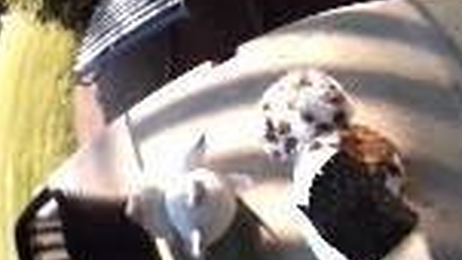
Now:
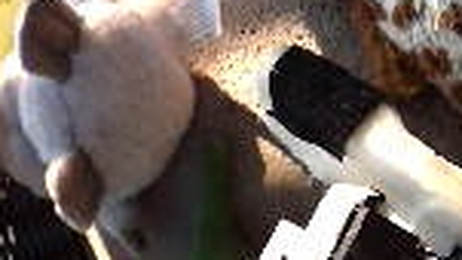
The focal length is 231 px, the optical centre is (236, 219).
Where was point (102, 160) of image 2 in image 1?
[206, 232]
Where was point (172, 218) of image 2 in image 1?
[220, 253]
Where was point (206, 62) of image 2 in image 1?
[241, 191]
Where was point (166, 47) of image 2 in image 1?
[229, 191]
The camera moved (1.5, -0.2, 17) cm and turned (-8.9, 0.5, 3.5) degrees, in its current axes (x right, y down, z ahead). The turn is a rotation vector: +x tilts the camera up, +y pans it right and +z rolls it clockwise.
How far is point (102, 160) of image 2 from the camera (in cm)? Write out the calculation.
Same point in image 1: (206, 232)
Lens distortion: too large to triangulate
Depth ≈ 7.7 cm
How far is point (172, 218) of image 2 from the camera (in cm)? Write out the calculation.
Same point in image 1: (220, 253)
Lens distortion: small
Corrected for the turn = (220, 253) rotated by (8.9, -0.5, -3.5) degrees = (219, 218)
Disparity in x = 219 - 172 = 47 px
Pixels from centre = 219 - 236 = -17 px
Depth = (focal length * move right - pixels from centre * move ahead) / disparity = (231 * 1.5 - (-17) * 17) / 47 = (346.5 - (-289)) / 47 = 635.5 / 47 = 13.5 cm
